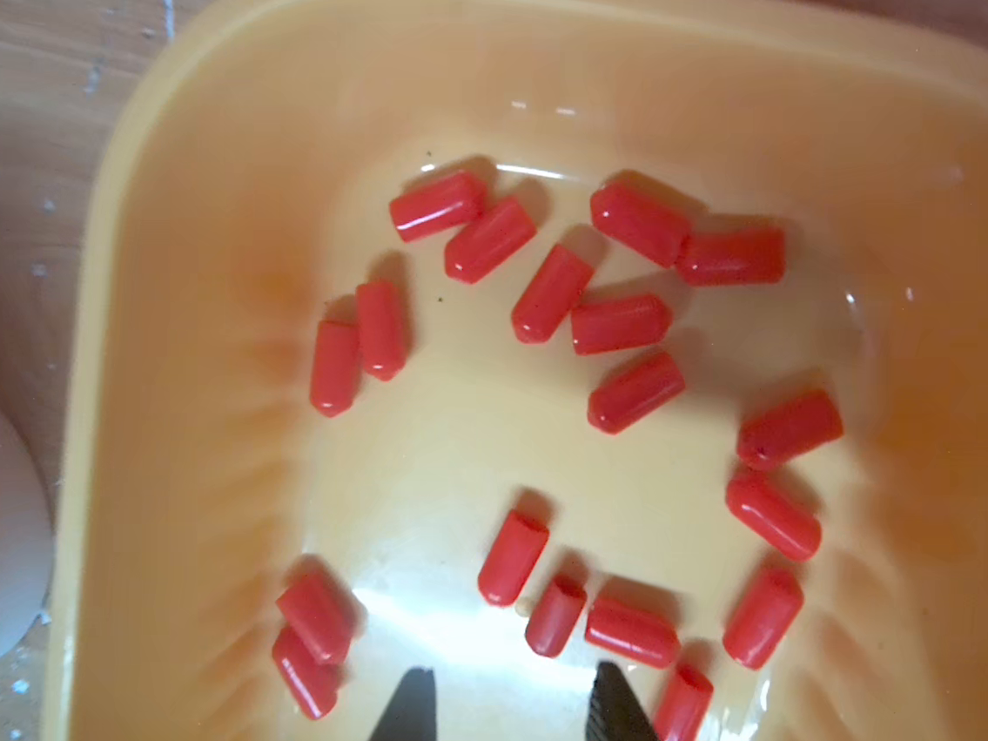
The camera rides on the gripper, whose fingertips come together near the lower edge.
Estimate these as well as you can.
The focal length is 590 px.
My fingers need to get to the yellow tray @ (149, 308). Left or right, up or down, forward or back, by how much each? 2.7 inches to the left; 1.9 inches up; 1.5 inches forward
